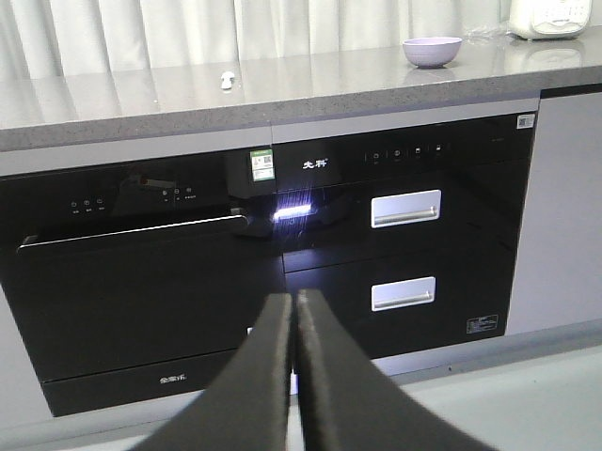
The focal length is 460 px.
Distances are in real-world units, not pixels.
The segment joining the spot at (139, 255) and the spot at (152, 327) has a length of 0.189 meters.
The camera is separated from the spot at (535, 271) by 1.190 meters.
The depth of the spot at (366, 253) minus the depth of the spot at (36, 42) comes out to -0.278 meters.
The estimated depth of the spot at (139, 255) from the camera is 0.973 meters.
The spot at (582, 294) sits 1.253 meters from the camera.
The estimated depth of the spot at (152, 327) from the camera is 1.052 meters.
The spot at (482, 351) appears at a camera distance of 1.290 meters.
